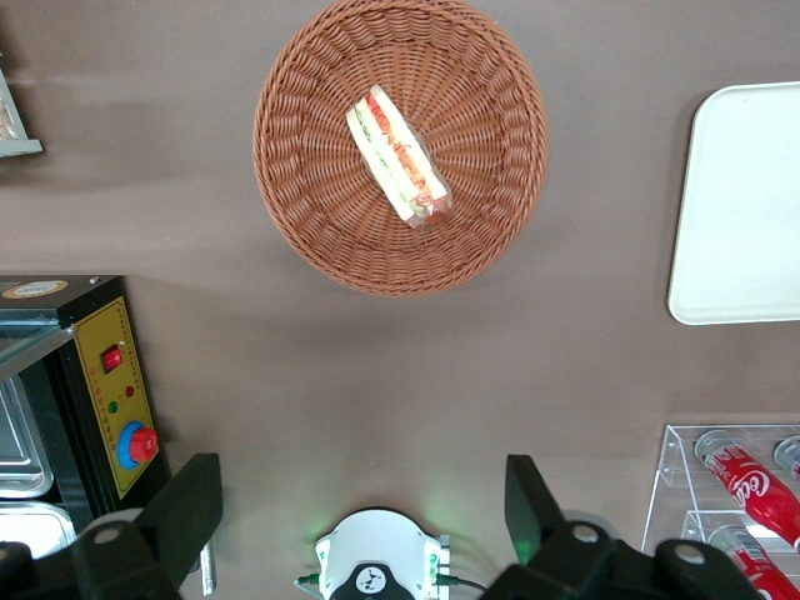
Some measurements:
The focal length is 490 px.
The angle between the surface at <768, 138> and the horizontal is 0 degrees.
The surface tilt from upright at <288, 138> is 31 degrees.
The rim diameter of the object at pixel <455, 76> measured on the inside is 27.4 centimetres.
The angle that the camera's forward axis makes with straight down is 21 degrees.
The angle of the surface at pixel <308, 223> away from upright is 31 degrees.
